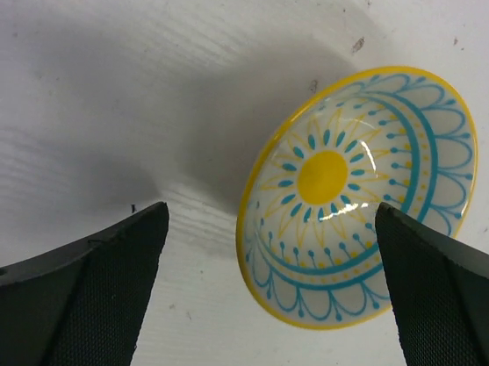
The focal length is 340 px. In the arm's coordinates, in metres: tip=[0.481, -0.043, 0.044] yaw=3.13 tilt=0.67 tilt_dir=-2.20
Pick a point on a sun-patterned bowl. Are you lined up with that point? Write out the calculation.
Sun-patterned bowl: at (387, 134)
Going straight down, the gripper lands at: (242, 199)
Gap right in the picture ~ 0.068 m
Gap up in the picture ~ 0.034 m
Picture right, in the arm's axes = (cos(yaw), sin(yaw)) = (cos(3.13), sin(3.13)) = (-1.000, 0.012)
Picture up, in the arm's axes = (-sin(yaw), cos(yaw)) = (-0.012, -1.000)
Move = gap right * picture right + gap up * picture up = 0.068 * (-1.000, 0.012) + 0.034 * (-0.012, -1.000) = (-0.068, -0.033) m
Target = tip + move = (0.481, -0.043) + (-0.068, -0.033) = (0.413, -0.076) m
Distance to move = sqrt((-0.068)**2 + (-0.033)**2) = 0.076 m
Lined up (within 0.02 m)? 0.076 >= 0.02, so no
